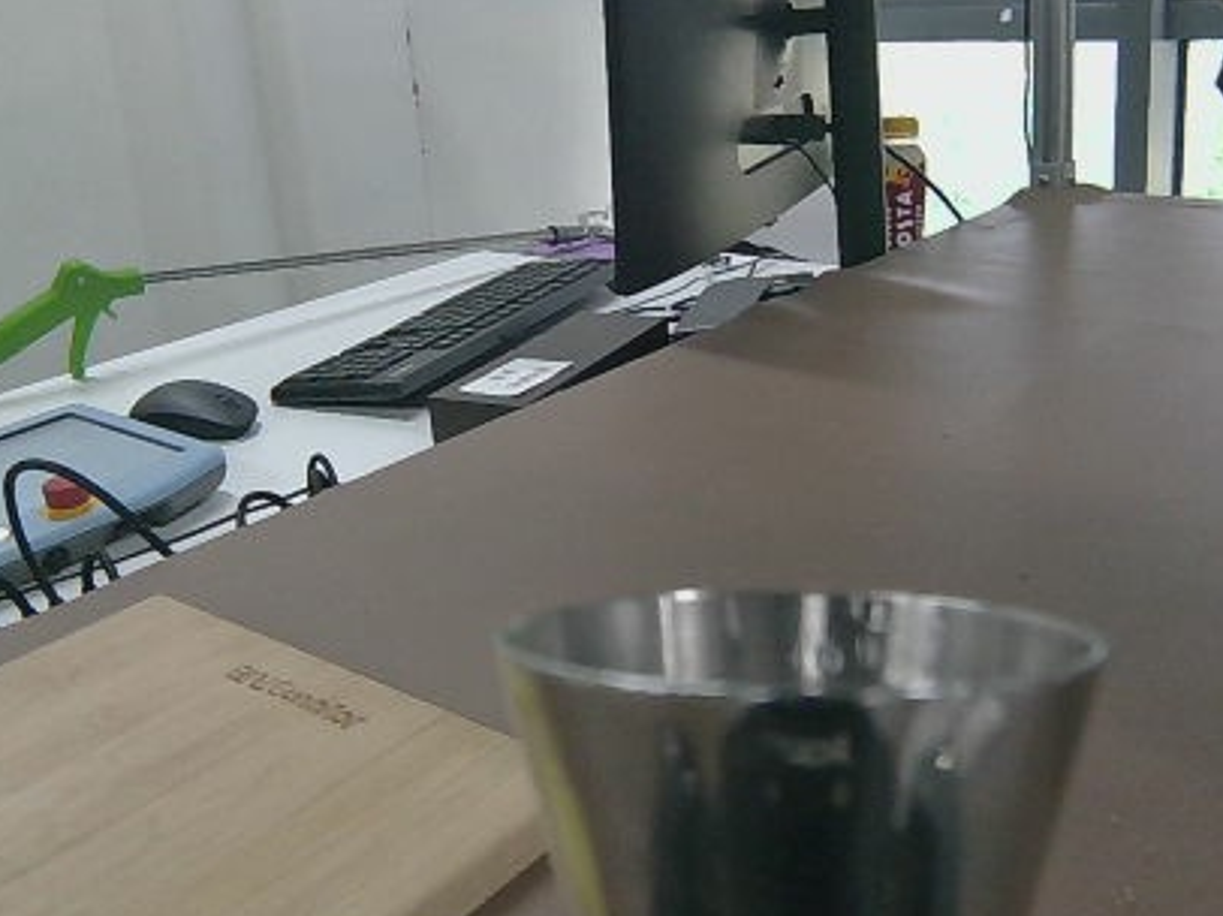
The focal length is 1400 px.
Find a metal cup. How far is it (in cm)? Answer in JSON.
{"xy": [805, 787], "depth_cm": 13.1}
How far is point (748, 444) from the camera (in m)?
0.753
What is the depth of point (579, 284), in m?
1.425
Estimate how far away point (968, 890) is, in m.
0.136
